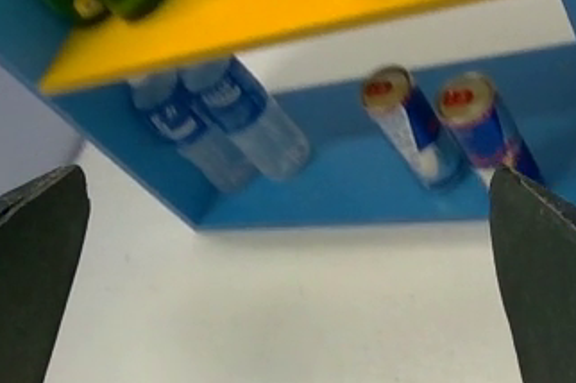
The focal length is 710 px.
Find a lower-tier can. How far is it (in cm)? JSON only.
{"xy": [471, 110], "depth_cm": 54.9}
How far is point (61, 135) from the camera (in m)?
1.095
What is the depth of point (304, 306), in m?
0.693
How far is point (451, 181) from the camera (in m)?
0.675
